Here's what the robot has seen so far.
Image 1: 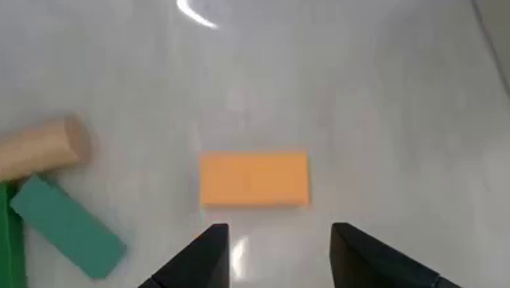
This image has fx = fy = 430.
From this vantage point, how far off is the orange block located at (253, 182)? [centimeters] Approx. 23.4cm.
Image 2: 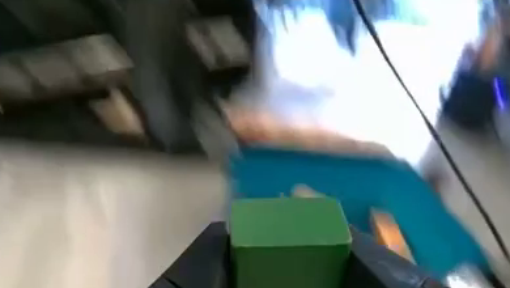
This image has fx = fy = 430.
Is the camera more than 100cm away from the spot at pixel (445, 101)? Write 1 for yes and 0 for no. 1
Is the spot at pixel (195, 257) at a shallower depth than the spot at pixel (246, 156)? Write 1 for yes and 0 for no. 1
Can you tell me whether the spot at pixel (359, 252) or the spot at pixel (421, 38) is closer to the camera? The spot at pixel (359, 252).
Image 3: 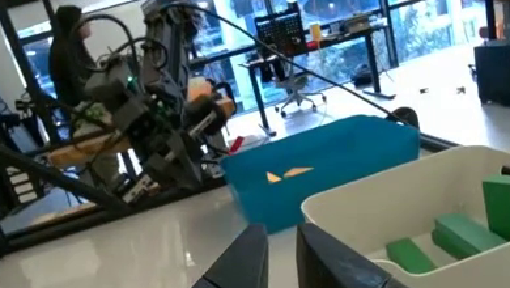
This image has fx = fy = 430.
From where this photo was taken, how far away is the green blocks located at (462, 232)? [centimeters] Approx. 37.2cm.
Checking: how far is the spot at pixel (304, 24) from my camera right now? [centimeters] Approx. 410.2cm.
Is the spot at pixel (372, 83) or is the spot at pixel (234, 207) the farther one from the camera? The spot at pixel (372, 83).
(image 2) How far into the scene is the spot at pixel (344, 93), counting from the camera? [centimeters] Approx. 326.8cm.
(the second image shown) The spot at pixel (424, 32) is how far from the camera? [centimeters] Approx. 391.2cm.
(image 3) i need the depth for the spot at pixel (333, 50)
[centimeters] Approx. 406.4cm.
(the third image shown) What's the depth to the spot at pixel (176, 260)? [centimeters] Approx. 52.4cm.
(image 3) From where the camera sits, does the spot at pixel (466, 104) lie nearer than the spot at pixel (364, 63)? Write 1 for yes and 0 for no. 1
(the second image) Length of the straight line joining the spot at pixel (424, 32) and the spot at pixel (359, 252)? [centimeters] Approx. 423.3cm.
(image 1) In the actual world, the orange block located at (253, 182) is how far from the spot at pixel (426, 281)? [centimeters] Approx. 16.4cm.
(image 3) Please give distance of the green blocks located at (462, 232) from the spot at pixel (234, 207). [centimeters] Approx. 34.1cm.
